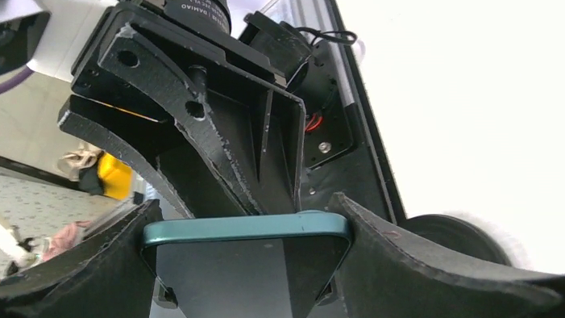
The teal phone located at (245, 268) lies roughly 3.3cm from the fingertips.
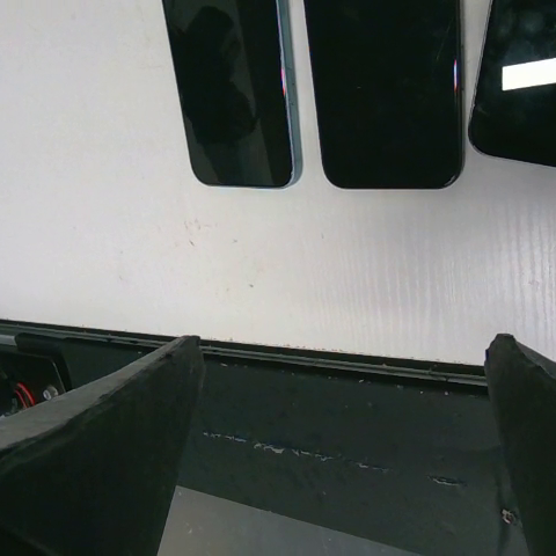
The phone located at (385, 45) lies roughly 14.3cm from the fingertips.
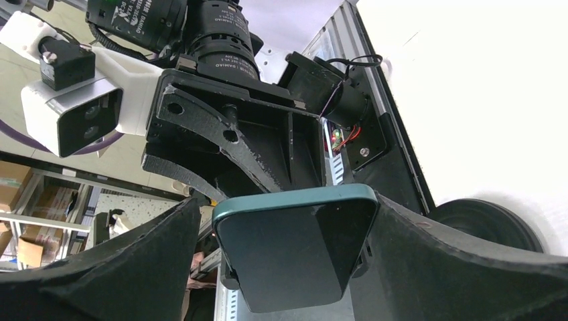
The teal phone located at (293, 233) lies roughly 2.4cm from the fingertips.
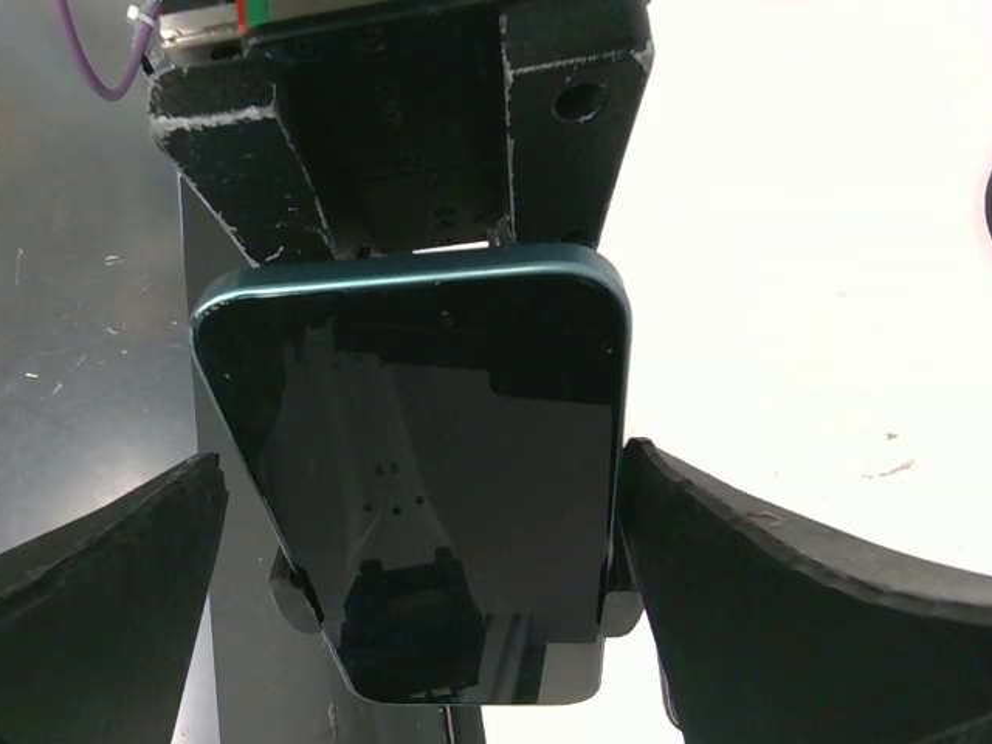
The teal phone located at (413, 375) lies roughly 4.3cm from the fingertips.
